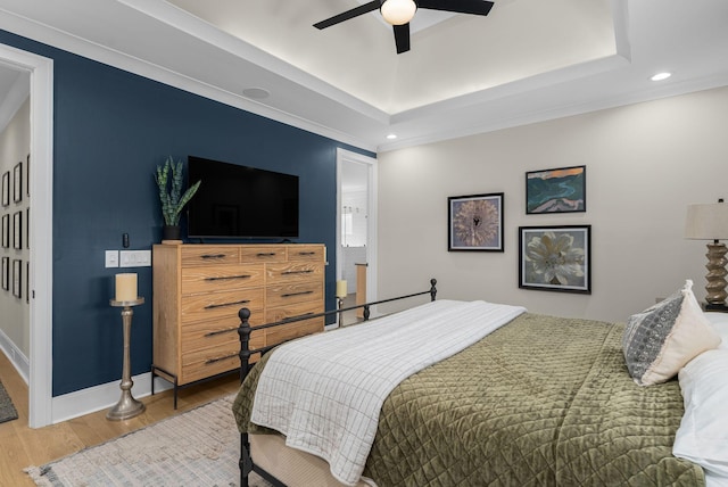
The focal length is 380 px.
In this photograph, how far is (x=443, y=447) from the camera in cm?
119

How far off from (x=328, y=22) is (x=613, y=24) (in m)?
1.99

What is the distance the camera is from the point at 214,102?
341 centimetres

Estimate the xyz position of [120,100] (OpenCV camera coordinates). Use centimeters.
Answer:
(-181, -106, 281)

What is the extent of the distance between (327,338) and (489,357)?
2.51ft

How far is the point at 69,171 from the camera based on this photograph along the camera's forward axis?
2.56 meters

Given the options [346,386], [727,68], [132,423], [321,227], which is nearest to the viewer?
[346,386]

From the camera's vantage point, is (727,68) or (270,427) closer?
(270,427)

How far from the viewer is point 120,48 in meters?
2.69

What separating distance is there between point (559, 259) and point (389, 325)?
251 centimetres

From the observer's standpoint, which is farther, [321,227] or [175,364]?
[321,227]

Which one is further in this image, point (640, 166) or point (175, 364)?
point (640, 166)

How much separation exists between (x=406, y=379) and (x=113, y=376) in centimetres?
248

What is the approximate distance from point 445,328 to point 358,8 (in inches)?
76.9

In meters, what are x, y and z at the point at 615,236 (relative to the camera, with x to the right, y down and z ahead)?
(2.38, -0.07, 3.58)

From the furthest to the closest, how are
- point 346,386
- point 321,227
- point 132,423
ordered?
point 321,227 → point 132,423 → point 346,386

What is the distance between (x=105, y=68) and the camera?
8.95 feet

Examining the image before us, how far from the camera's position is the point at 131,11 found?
2.26 metres

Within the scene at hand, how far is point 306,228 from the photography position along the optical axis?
432 cm

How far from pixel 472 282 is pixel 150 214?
11.0 feet

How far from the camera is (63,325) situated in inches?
99.8

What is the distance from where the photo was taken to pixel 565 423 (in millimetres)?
1082

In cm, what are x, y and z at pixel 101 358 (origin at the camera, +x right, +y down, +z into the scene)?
(-189, 83, 272)
